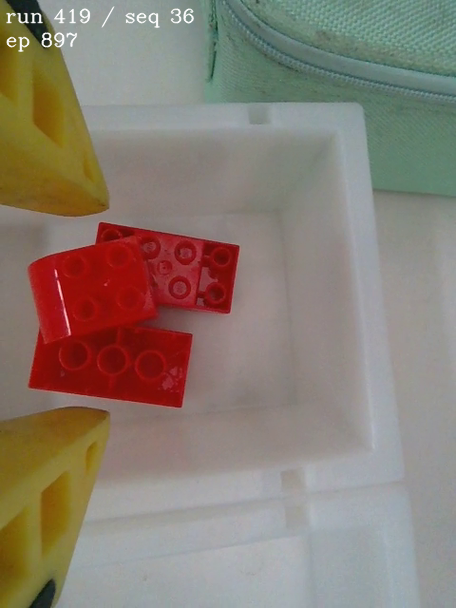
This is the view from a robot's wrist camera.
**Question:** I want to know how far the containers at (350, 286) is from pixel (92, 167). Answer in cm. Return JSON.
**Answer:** {"answer_cm": 8.1}

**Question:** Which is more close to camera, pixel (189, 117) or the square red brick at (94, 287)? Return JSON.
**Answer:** {"answer": "pixel (189, 117)"}

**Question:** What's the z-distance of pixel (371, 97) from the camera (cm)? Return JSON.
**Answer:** {"answer_cm": 12.4}

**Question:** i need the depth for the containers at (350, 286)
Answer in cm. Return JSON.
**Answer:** {"answer_cm": 11.8}

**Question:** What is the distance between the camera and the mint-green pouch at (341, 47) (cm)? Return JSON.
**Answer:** {"answer_cm": 11.0}

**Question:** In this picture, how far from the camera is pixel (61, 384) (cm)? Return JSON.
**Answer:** {"answer_cm": 14.5}

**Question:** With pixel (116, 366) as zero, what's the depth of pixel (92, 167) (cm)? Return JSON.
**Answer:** {"answer_cm": -6.5}

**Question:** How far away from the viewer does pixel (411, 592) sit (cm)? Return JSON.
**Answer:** {"answer_cm": 10.8}

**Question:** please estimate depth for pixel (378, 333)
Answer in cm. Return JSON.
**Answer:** {"answer_cm": 11.5}

